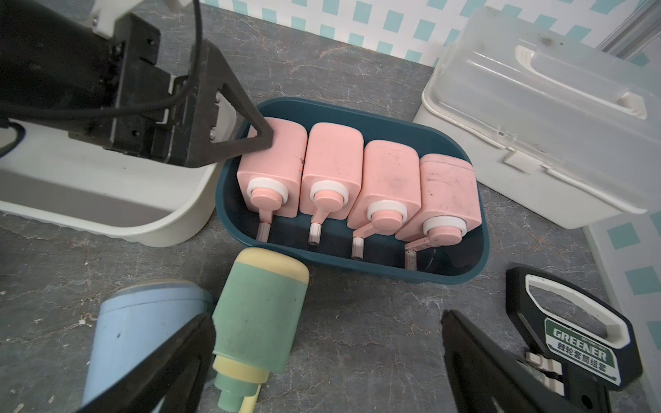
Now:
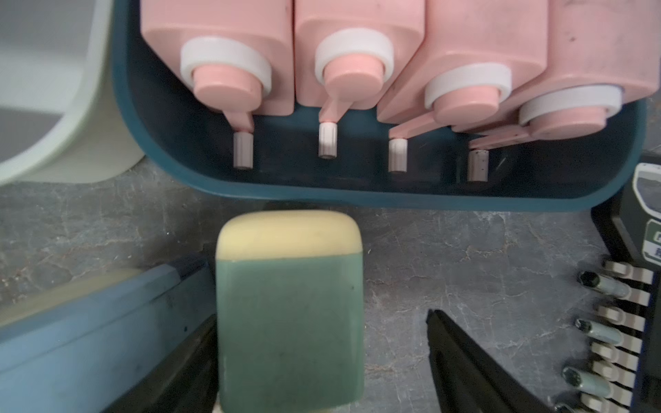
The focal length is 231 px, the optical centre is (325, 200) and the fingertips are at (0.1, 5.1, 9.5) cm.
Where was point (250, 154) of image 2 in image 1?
[266, 235]
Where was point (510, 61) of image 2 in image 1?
[401, 200]
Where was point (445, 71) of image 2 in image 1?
[372, 202]
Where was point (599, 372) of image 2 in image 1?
out of view
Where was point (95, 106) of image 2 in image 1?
[194, 205]
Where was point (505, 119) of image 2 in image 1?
[419, 233]
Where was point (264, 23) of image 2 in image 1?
[288, 174]
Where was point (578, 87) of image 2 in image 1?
[440, 216]
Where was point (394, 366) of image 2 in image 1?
out of view
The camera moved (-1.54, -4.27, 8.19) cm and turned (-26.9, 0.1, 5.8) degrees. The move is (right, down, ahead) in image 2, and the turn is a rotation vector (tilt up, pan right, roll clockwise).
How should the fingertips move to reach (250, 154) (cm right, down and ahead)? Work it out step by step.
Same point in image 1: (266, 235)
Lens distortion: small, but non-square pixels can throw off triangulation
Depth by eye ≈ 13.9 cm
Right of the camera ≈ -4.5 cm
Down from the camera ≈ -2.6 cm
Offset = (right, down, depth) - fingertips = (-4.5, -2.6, 13.9) - (0.1, 5.1, 9.5) = (-4.6, -7.7, 4.4) cm
Between the fingers? no
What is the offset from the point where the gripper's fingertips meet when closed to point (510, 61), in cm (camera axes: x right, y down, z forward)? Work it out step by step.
Same point in image 1: (401, 200)
Lens distortion: small
With the camera's turn undone = (401, 200) rotated by (26.9, -0.1, -5.8) degrees = (404, 74)
Shift in x = 404 - 510 = -106 px
Pixels from centre = 404 - 325 = 79 px
Depth = (focal length · move right - pixels from centre · move ahead) / shift = (231 · (-1.54) - 79 · 8.19) / (-106) = (-355.74 - 647.01) / (-106) = -1002.75 / (-106) = 9.5 cm
Right of the camera ≈ 7.7 cm
Down from the camera ≈ -5.3 cm
Offset = (right, down, depth) - fingertips = (7.7, -5.3, 9.5) - (0.1, 5.1, 9.5) = (7.6, -10.4, 0.0) cm
Between the fingers? no
